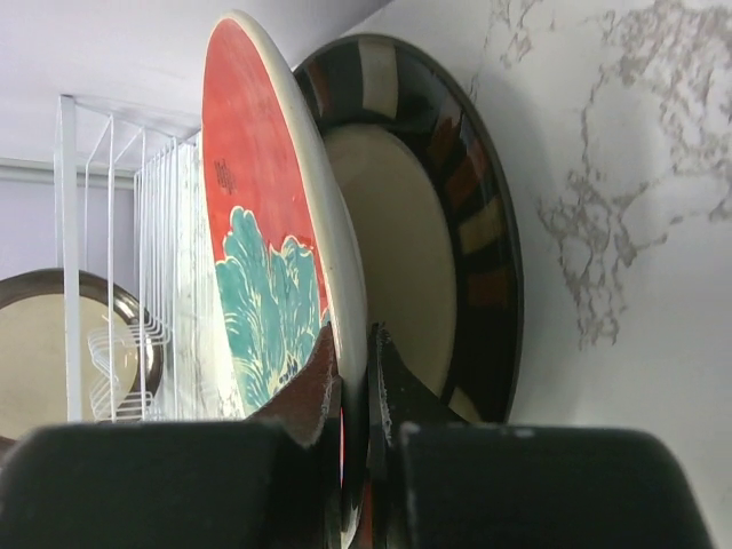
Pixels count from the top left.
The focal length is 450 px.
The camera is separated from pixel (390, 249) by 185 millimetres.
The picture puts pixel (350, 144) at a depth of 204 millimetres.
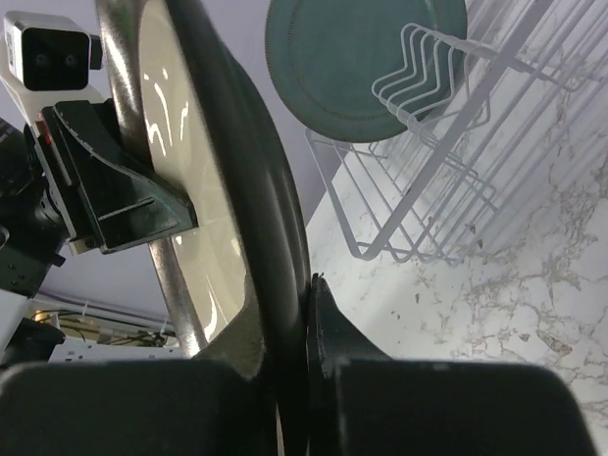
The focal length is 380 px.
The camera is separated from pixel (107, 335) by 847 millimetres.
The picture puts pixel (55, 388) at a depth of 33 millimetres.
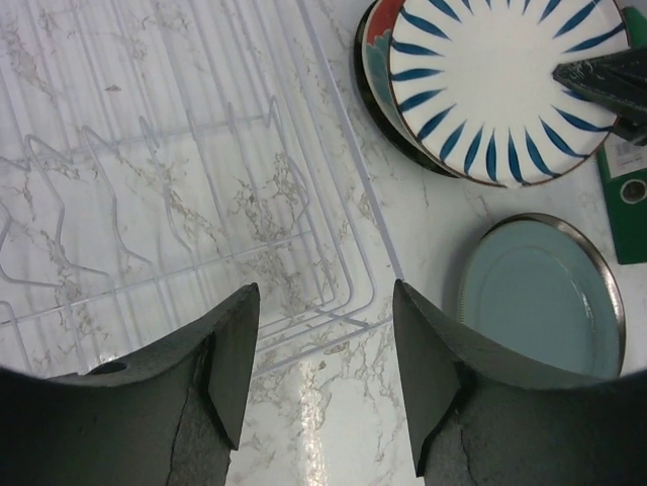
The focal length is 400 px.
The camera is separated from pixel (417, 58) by 327 millimetres.
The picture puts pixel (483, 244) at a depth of 389 millimetres.
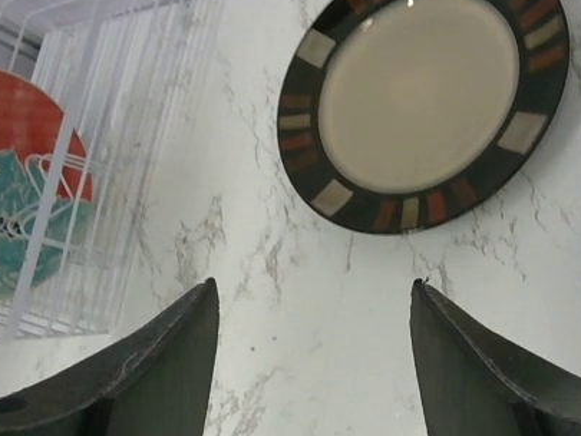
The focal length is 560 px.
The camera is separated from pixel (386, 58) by 431 millimetres.
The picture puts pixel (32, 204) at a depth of 566 millimetres.
